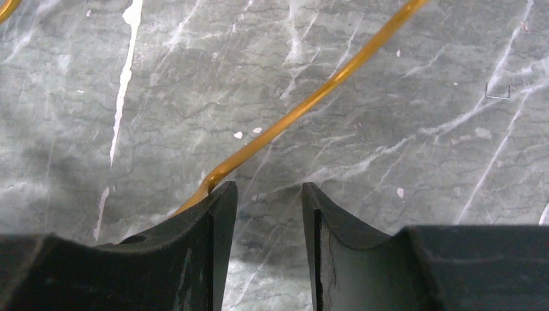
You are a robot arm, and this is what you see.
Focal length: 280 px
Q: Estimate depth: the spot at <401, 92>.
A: 15 cm
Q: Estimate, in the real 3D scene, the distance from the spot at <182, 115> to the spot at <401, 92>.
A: 12 cm
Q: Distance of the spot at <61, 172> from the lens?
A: 16 cm
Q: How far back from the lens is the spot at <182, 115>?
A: 16 cm
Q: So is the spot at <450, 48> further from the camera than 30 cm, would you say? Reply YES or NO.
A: NO
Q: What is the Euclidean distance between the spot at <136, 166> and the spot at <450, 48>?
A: 18 cm
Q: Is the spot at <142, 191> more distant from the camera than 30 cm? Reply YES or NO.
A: NO
